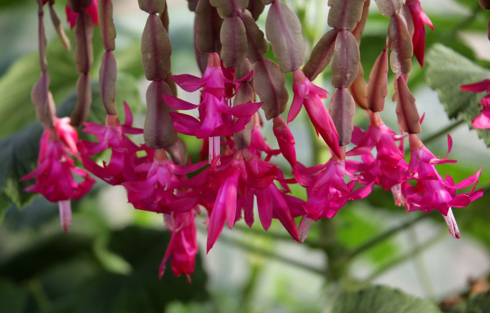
the purple-tinged cactus segment at (158, 117) to the pink flower at (59, 169) straight line (cm): 9
the pink flower at (59, 169) vs the pointed petal at (264, 207) closest: pointed petal
depth to the purple-tinged cactus segment at (158, 117) (cm): 43
depth order the spot at (321, 149) vs the spot at (405, 101) - farther: spot at (321, 149)
